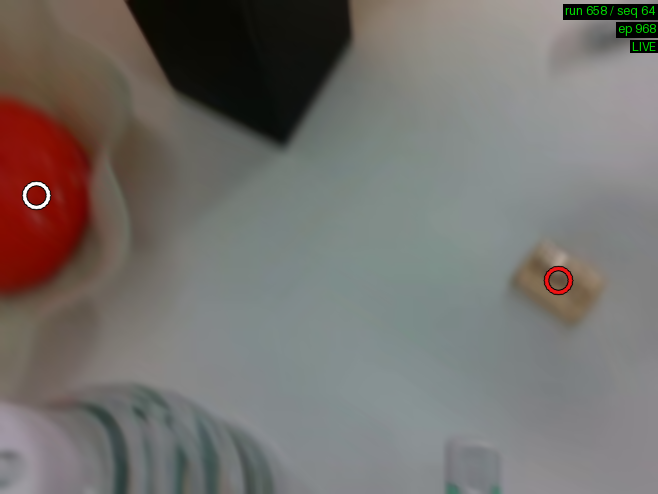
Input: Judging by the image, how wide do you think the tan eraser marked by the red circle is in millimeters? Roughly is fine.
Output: 31
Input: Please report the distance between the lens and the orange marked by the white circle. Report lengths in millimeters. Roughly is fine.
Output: 271
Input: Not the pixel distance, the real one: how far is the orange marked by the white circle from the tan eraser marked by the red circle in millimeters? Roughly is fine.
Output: 224
